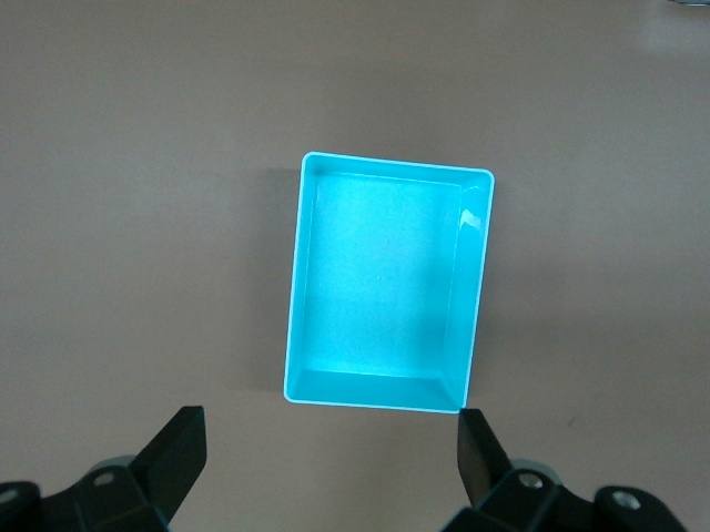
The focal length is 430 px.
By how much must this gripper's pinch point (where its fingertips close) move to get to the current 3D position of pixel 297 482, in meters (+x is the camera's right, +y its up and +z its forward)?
(-0.086, -0.274, 0.514)

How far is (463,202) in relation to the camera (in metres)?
0.640

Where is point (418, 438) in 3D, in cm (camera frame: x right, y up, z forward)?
(9.6, -26.6, 68.1)

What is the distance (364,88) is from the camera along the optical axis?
62.3 centimetres

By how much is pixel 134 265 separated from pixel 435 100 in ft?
1.658

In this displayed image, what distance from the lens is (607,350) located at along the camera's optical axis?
0.683 metres

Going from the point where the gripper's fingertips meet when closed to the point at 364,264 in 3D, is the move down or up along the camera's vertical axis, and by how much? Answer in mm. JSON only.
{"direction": "up", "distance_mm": 72}

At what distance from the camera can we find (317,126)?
625mm

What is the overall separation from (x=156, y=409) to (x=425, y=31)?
693mm

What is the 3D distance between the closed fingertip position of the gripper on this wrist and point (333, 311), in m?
0.488

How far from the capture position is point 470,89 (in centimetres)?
63.1

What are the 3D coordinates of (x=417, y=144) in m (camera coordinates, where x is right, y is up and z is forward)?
(0.087, 0.187, 0.635)

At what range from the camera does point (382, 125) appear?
63.0cm

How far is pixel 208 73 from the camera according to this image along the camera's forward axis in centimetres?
60.9

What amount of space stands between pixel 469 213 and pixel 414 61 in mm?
236

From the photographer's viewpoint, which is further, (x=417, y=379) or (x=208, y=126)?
(x=417, y=379)

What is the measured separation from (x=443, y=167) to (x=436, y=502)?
0.530 meters

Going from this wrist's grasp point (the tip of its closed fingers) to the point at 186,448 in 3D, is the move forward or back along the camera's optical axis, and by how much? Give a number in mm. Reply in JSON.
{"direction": "back", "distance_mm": 27}

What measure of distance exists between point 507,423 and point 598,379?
0.163 meters

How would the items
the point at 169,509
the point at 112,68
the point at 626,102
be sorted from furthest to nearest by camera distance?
the point at 626,102, the point at 112,68, the point at 169,509

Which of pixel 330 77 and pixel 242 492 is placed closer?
pixel 330 77

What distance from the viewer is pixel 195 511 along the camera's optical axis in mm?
674

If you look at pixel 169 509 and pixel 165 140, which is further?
pixel 165 140

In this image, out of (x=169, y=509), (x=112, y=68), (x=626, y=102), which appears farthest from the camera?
(x=626, y=102)

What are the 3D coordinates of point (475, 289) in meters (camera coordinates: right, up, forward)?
(0.155, -0.025, 0.572)

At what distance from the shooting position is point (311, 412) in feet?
2.189

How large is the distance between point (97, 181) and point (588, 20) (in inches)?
29.81
